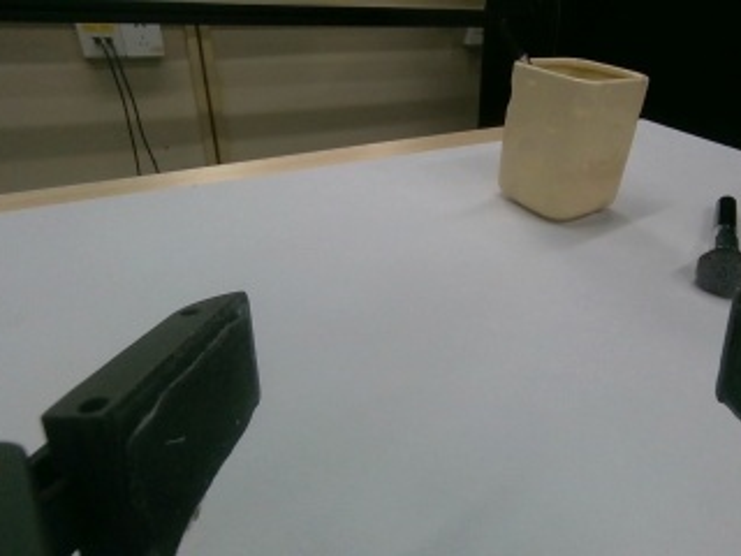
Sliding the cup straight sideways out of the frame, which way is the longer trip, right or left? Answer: Left.
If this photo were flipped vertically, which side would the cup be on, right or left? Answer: Right.
